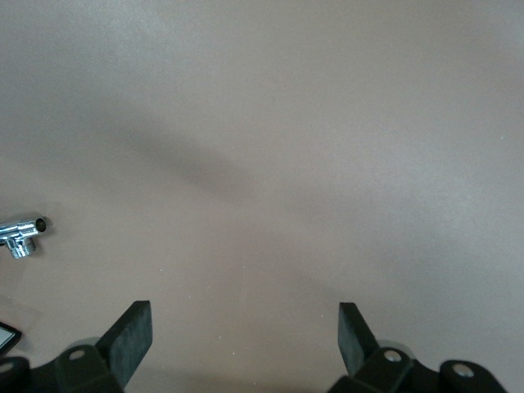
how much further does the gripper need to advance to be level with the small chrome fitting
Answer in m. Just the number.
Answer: 0.145
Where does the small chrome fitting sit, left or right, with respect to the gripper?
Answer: left
